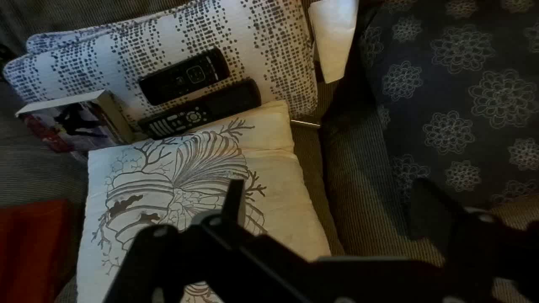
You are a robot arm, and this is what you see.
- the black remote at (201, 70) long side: 157 millimeters
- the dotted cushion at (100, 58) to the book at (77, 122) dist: 125 millimeters
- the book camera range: 563 millimeters
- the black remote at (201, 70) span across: 52 millimeters
